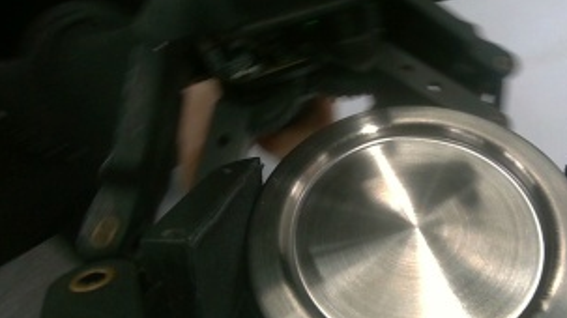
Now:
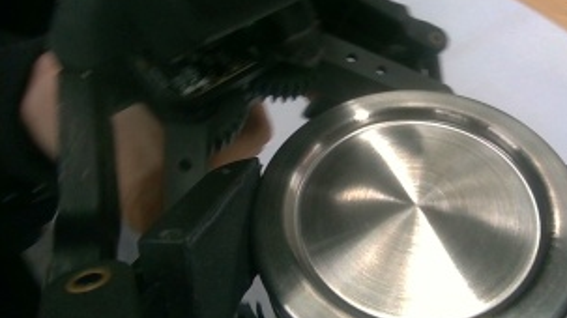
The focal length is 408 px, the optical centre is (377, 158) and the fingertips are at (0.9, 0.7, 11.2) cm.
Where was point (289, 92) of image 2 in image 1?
[344, 92]
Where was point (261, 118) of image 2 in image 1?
[324, 111]
